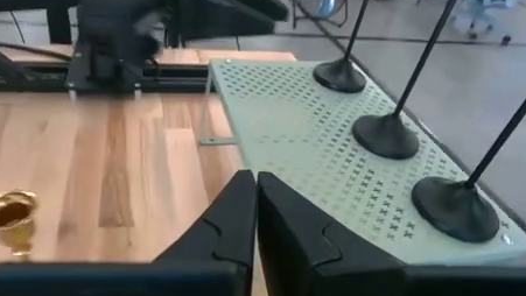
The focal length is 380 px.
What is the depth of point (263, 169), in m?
0.34
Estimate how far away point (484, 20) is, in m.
3.79
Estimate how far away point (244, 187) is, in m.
0.09
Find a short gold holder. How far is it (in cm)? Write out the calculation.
Location: (7, 212)
Edge pixels: (5, 246), (10, 191)
Size in pixels = sqrt((10 - 5)^2 + (246 - 191)^2) = 55 px
Actual size ≈ 3.5 cm
Depth = focal length * actual size / size in pixels = 380 * 3.5 / 55 = 24.2 cm
